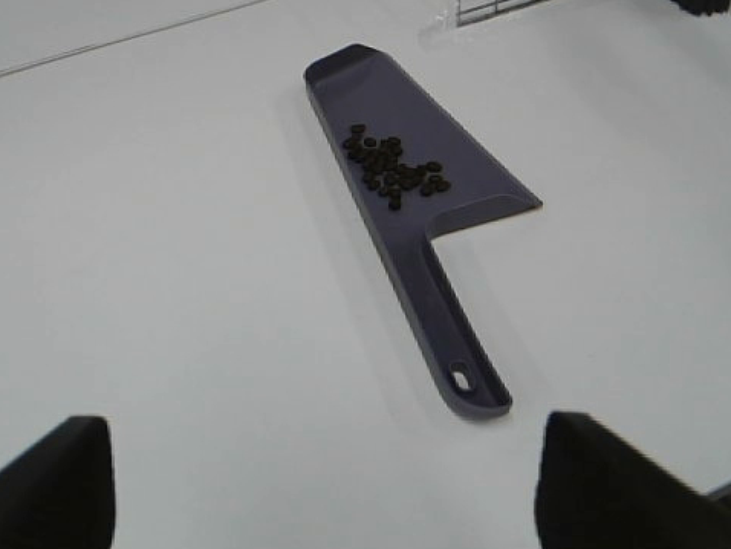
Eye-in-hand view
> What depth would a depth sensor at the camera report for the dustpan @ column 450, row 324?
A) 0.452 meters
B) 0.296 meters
A) 0.452 meters
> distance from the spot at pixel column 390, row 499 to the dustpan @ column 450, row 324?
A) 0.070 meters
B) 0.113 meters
B) 0.113 meters
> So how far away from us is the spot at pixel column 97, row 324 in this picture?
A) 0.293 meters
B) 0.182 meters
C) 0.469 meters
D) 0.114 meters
C) 0.469 meters
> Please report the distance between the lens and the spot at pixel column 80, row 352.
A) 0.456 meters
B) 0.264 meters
A) 0.456 meters
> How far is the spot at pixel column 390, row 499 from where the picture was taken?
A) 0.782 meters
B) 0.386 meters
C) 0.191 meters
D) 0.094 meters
B) 0.386 meters
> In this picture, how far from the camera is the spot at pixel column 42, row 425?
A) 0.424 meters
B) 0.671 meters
A) 0.424 meters
